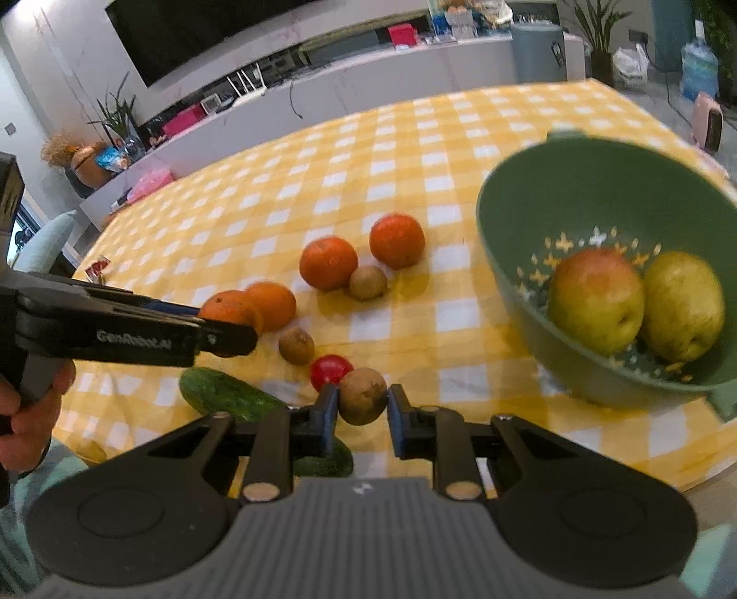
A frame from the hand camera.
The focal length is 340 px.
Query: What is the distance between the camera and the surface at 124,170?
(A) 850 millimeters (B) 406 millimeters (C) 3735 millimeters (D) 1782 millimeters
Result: D
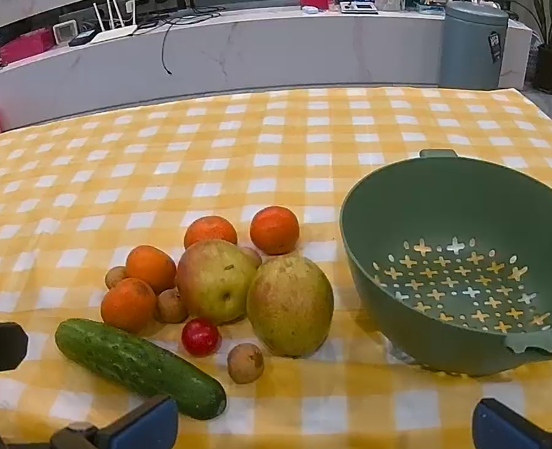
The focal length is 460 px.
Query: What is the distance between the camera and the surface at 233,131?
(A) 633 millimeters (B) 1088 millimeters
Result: A
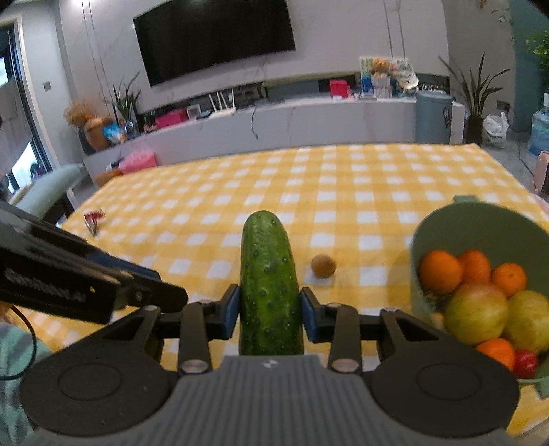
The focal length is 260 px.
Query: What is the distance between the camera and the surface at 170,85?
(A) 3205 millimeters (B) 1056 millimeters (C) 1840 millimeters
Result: C
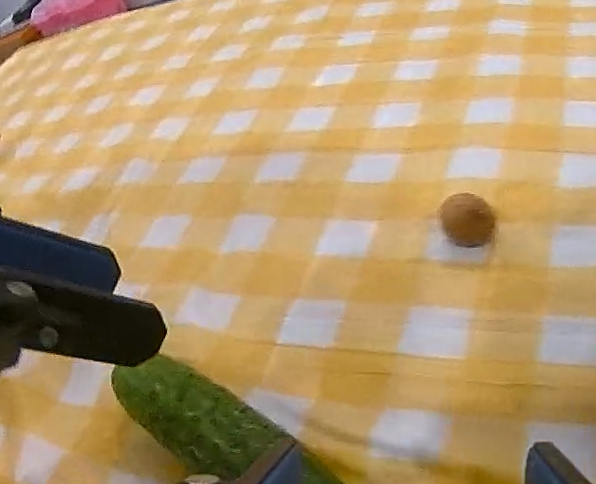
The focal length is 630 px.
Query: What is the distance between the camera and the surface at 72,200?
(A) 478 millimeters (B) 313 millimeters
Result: A
